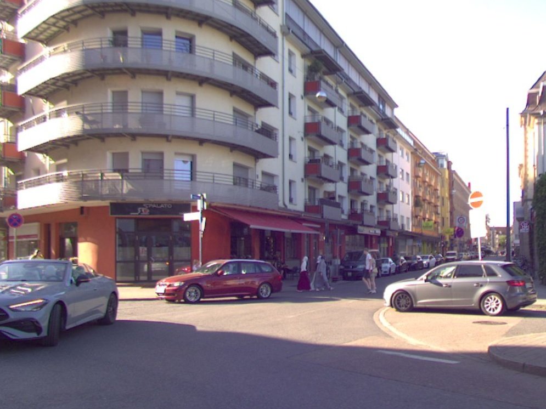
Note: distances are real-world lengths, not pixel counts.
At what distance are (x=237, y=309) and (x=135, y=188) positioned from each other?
12019 mm

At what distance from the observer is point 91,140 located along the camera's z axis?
89.6 ft

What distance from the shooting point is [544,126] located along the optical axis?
60.0 m

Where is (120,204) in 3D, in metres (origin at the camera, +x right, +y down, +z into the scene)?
(-6.57, 0.03, 25.48)

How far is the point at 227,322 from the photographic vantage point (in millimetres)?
11823

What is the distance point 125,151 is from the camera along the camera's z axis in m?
27.0

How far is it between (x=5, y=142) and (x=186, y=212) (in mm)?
13194

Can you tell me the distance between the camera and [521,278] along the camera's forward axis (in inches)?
503

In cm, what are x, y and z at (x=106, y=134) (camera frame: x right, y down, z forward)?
(-737, -304, 2639)

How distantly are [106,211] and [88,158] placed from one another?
2.61 metres

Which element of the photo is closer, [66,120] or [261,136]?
[66,120]

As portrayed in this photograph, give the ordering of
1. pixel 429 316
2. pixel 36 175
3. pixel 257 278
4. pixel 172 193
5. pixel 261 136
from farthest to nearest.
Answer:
pixel 36 175, pixel 261 136, pixel 172 193, pixel 257 278, pixel 429 316

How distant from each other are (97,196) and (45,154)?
7512 millimetres

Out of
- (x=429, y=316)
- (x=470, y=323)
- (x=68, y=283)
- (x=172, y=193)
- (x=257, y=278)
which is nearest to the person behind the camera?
(x=68, y=283)

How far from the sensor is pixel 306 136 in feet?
126

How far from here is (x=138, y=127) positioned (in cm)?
2527

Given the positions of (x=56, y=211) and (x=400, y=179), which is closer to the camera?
(x=56, y=211)

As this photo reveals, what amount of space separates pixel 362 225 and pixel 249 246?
17.9 meters

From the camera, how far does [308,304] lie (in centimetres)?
1651

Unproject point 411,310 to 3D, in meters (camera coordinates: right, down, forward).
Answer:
(3.88, 2.87, 14.82)

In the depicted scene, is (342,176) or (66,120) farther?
(342,176)

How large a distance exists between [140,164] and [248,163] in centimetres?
620

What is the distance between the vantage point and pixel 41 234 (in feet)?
104
